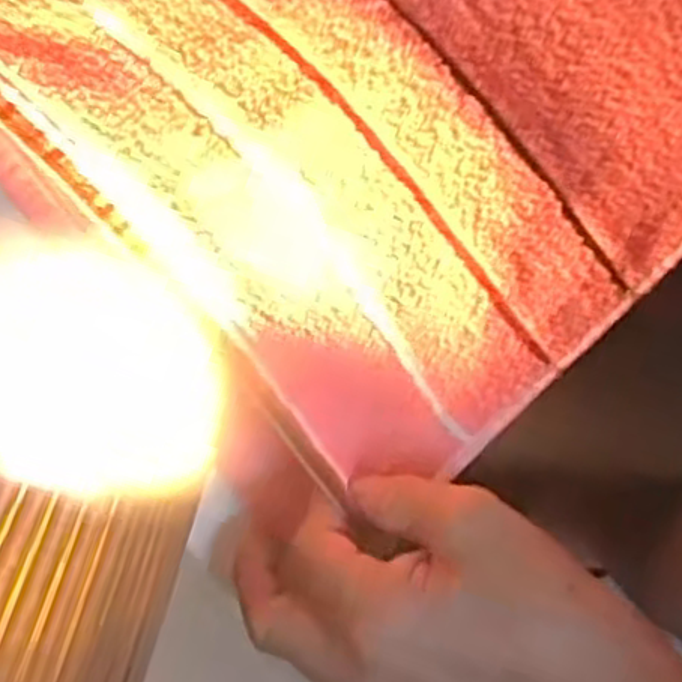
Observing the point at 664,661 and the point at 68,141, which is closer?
the point at 664,661

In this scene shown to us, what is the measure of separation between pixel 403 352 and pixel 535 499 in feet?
1.397

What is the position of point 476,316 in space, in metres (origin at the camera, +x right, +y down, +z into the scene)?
(0.057, -0.011, 0.417)

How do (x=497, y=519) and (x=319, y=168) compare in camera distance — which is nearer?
(x=497, y=519)

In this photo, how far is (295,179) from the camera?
438 millimetres

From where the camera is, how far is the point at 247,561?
0.395 metres

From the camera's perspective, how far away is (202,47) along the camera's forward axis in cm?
44.9

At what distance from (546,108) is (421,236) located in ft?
0.265

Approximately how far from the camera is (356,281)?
0.429 m

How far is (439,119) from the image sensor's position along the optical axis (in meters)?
0.430

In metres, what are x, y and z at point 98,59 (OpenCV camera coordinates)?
(-0.110, -0.128, 0.443)

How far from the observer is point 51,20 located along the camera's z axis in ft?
1.445

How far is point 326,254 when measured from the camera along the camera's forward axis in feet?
1.417

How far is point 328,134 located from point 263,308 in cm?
8.5

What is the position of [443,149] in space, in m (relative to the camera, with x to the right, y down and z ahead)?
(0.045, -0.084, 0.429)

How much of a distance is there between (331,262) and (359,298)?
0.80 inches

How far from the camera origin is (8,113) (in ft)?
1.393

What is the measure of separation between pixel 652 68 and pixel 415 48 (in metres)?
0.109

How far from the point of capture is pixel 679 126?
16.97 inches

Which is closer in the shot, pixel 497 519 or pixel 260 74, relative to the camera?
pixel 497 519

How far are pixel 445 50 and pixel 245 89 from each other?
0.303ft
